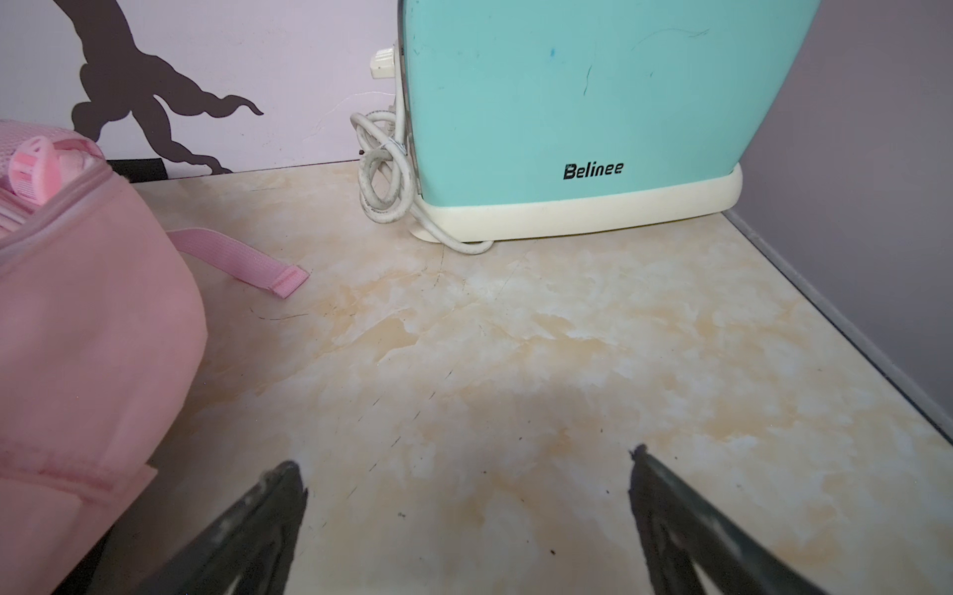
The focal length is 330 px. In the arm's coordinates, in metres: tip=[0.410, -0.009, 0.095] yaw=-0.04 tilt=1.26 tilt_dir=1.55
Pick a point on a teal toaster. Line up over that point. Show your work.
Teal toaster: at (567, 118)
Spot straight below the gripper: (477, 544)
Gap right in the image: about 0.064 m
Gap up in the image: about 0.199 m
Image right, in the arm's axes = (cos(yaw), sin(yaw)) = (cos(-0.04), sin(-0.04)) = (0.999, -0.040)
Image up, in the arm's axes = (-sin(yaw), cos(yaw)) = (0.040, 0.999)
Move = gap right * image right + gap up * image up = 0.064 * (0.999, -0.040) + 0.199 * (0.040, 0.999) = (0.072, 0.196) m
Target = tip + move = (0.410, -0.009) + (0.072, 0.196) = (0.482, 0.187) m
Distance to move = sqrt(0.072^2 + 0.196^2) = 0.209 m
Lined up before moving (within 0.02 m)? 0.209 >= 0.02, so no
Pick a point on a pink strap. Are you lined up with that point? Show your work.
Pink strap: at (253, 267)
Spot straight below the gripper: (477, 544)
Gap right in the image: about -0.181 m
Gap up in the image: about 0.172 m
Image right, in the arm's axes = (cos(yaw), sin(yaw)) = (cos(-0.04), sin(-0.04)) = (0.999, -0.040)
Image up, in the arm's axes = (-sin(yaw), cos(yaw)) = (0.040, 0.999)
Move = gap right * image right + gap up * image up = -0.181 * (0.999, -0.040) + 0.172 * (0.040, 0.999) = (-0.174, 0.179) m
Target = tip + move = (0.410, -0.009) + (-0.174, 0.179) = (0.236, 0.170) m
Distance to move = sqrt((-0.174)^2 + 0.179^2) = 0.250 m
Lined up (within 0.02 m)? 0.250 >= 0.02, so no
